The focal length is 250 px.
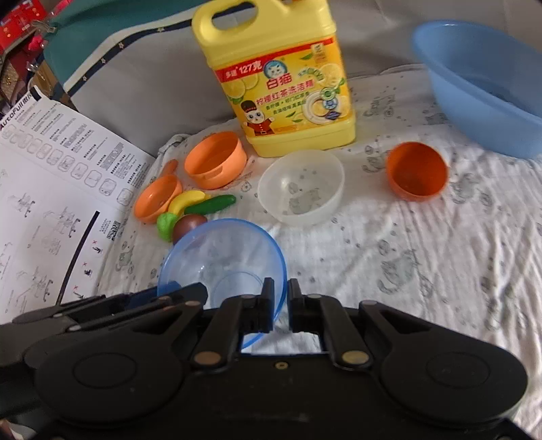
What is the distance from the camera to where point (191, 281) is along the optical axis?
0.582 feet

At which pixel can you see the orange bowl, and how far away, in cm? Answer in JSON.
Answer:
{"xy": [417, 170], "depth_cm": 23.6}

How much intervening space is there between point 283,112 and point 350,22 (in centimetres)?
22.2

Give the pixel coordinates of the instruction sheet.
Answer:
[51, 176]

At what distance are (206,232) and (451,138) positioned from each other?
1.000 ft

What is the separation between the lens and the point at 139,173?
52.0cm

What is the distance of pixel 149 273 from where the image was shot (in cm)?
30.4

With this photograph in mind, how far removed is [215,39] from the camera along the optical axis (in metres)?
0.211

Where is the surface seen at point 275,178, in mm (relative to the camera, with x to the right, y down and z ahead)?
(-6, -50, 275)

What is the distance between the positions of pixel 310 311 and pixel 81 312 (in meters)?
0.155

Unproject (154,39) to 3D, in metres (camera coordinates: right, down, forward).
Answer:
(-0.229, -0.335, 0.324)

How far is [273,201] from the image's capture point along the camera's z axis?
10.98 inches

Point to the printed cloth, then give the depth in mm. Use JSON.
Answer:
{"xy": [423, 270], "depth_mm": 196}

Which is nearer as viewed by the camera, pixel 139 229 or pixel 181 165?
pixel 139 229

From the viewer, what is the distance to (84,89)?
0.407 meters

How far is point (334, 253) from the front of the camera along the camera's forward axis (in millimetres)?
235

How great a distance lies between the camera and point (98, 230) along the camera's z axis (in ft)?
1.303

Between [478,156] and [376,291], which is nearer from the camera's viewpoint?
[376,291]

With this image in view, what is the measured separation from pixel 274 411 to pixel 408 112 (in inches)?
14.65

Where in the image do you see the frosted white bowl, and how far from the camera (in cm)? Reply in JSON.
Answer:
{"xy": [301, 189], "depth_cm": 29.1}

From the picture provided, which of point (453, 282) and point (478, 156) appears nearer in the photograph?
point (453, 282)
